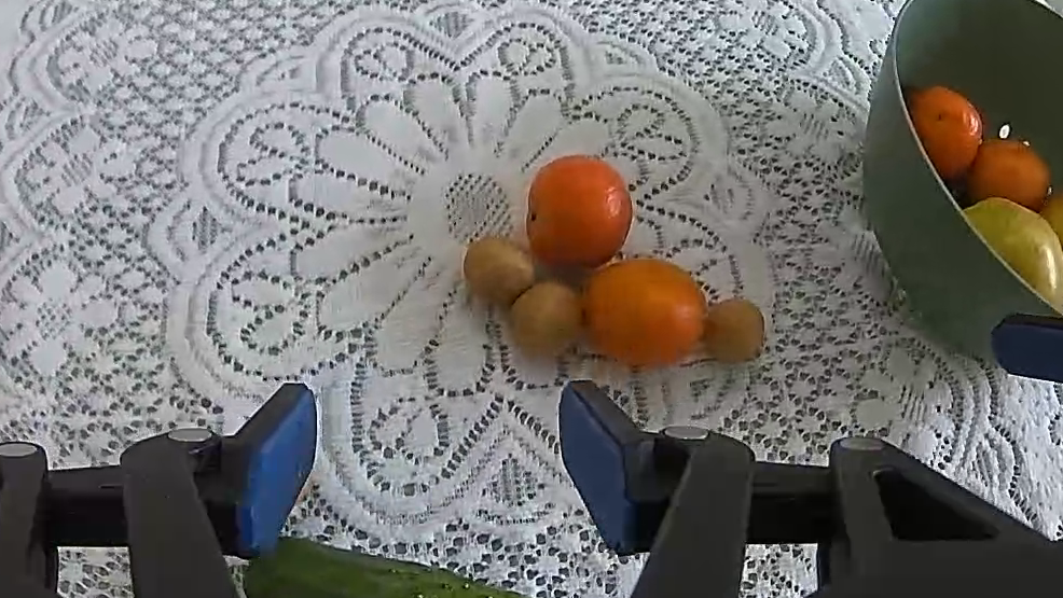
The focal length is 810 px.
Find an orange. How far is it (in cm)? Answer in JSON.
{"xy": [579, 202], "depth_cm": 29.2}
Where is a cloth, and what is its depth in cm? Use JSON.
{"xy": [76, 163], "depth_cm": 33.5}
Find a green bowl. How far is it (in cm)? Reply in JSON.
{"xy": [1034, 70], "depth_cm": 33.5}
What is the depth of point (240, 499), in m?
0.097
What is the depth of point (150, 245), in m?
0.314
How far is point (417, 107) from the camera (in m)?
0.358
